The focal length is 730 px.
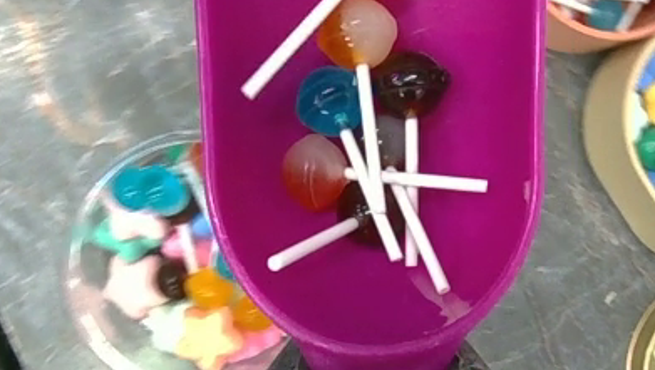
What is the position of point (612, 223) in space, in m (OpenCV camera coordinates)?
(0.120, 0.016, 0.294)

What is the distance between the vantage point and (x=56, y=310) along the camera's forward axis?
270mm

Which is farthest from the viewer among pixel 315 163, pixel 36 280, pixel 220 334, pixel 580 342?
pixel 580 342

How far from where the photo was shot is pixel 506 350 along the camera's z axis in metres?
0.289

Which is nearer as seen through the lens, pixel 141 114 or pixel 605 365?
pixel 141 114

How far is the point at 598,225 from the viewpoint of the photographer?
11.56 inches

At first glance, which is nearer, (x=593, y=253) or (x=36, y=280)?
(x=36, y=280)

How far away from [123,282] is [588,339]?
0.616 feet

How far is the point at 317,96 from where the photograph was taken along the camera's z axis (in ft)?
0.473

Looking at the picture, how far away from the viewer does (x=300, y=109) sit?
0.145 meters

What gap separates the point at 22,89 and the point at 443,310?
0.655 feet

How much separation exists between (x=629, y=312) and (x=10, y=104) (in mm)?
254

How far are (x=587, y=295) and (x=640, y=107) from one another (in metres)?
0.079

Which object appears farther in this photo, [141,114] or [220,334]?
[141,114]

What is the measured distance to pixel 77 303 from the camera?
0.271 meters

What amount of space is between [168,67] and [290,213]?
148 mm

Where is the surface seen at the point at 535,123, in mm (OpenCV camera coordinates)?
(36, -11, 125)

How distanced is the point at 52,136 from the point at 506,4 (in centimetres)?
18.9

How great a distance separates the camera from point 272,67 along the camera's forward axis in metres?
0.136

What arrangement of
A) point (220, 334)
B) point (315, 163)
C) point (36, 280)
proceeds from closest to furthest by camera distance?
point (315, 163), point (220, 334), point (36, 280)

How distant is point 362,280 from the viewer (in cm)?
13.7

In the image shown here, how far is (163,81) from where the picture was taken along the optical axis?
27.5 cm

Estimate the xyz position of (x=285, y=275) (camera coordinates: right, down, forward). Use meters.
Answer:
(-0.007, 0.017, 0.132)
